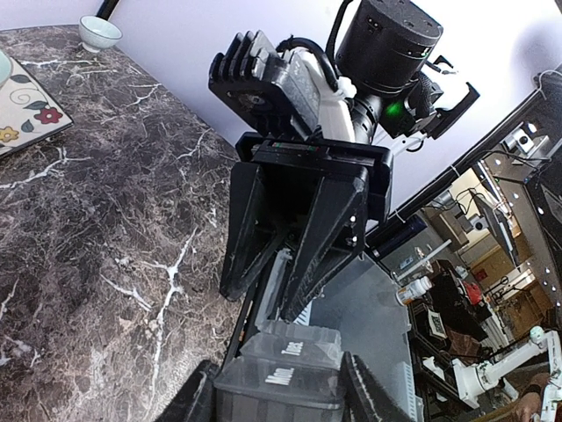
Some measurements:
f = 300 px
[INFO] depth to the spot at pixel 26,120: 0.31 m.
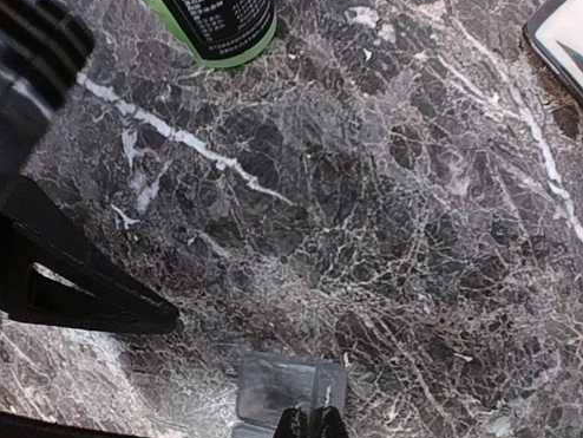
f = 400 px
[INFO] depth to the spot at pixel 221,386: 0.17 m.
